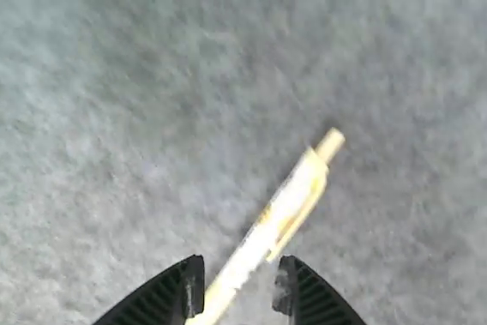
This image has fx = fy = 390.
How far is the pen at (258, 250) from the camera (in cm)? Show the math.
Actual size ≈ 1.6 cm
Endpoints: (243, 239), (272, 260)
Size in the image = sqrt((272 - 243)^2 + (260 - 239)^2) = 36 px
Depth = focal length * actual size / size in the image = 390 * 1.6 / 36 = 17.3 cm
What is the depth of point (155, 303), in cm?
10.7
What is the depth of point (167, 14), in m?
0.134
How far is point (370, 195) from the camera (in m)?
0.157
